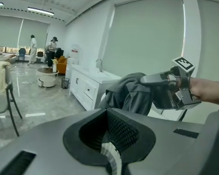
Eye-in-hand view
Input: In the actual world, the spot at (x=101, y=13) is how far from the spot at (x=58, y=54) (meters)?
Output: Roughly 3.29 meters in a straight line.
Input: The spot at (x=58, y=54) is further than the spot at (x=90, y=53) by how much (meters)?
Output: I'd say 1.50 meters.
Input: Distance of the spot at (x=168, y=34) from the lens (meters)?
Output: It's roughly 0.86 meters from the lens.
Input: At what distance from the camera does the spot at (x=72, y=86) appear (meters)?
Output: Somewhere near 1.65 meters.
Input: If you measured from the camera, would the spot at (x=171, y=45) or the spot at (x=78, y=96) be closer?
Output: The spot at (x=171, y=45), it seems.
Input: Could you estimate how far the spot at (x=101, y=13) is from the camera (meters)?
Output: It's about 1.47 meters away.
